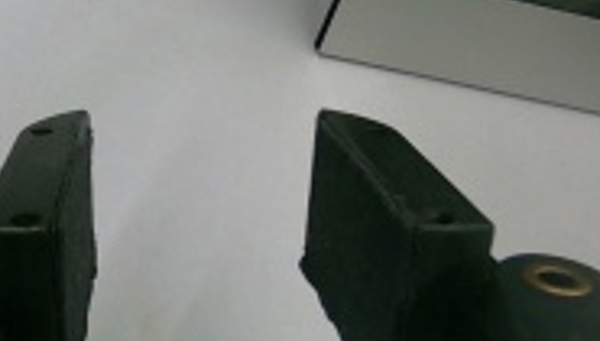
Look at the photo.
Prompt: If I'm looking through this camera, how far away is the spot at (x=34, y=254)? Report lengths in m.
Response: 0.075 m.

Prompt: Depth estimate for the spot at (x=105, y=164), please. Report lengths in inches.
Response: 6.7 in.

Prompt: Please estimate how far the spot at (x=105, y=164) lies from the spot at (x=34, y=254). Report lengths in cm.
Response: 9.6 cm.

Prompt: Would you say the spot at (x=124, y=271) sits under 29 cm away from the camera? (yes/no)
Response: Yes.

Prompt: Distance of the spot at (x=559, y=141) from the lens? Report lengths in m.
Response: 0.232 m.

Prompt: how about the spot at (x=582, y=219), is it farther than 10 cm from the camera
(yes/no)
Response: Yes.

